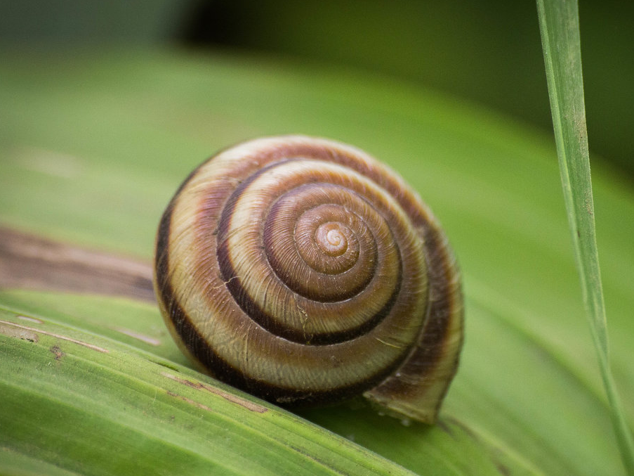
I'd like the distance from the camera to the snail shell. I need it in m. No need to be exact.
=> 0.05
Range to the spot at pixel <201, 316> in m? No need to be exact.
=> 0.05
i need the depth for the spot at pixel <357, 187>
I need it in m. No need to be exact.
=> 0.05
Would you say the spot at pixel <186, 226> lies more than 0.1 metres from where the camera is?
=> No.
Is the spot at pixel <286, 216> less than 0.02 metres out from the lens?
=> No.
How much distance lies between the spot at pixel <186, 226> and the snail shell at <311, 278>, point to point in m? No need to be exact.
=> 0.01
